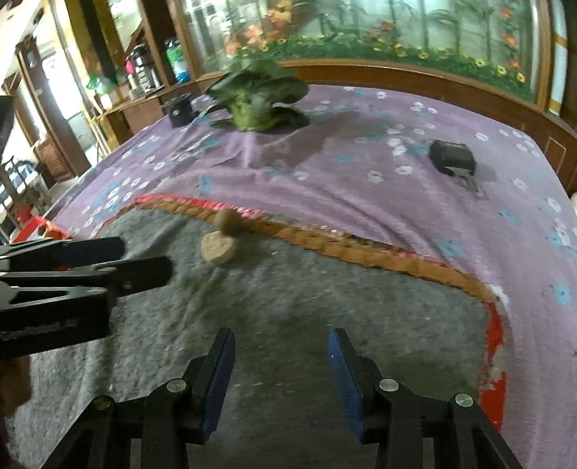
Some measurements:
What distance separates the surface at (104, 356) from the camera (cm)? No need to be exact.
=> 14 centimeters
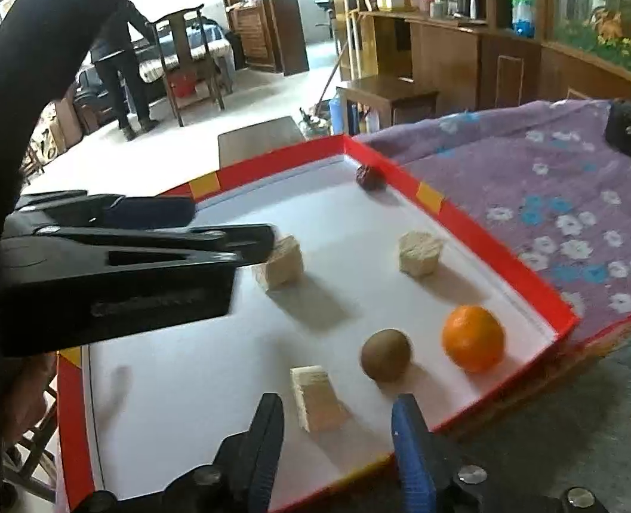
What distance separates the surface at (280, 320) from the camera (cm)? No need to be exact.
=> 21 centimeters
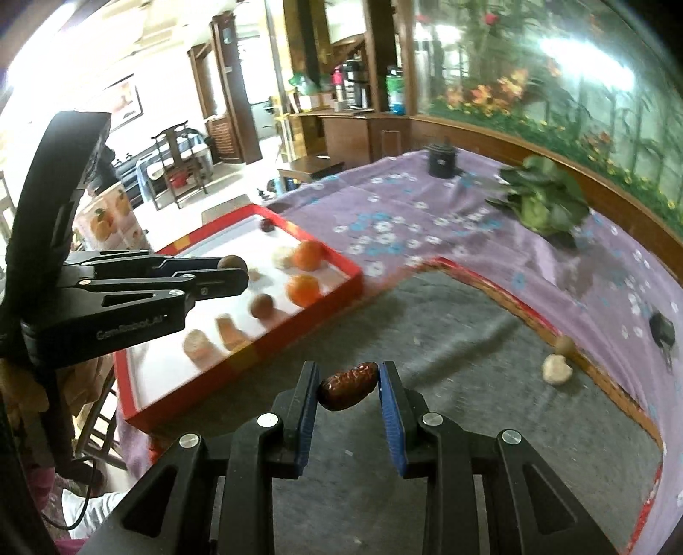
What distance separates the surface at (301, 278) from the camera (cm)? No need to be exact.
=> 24 centimeters
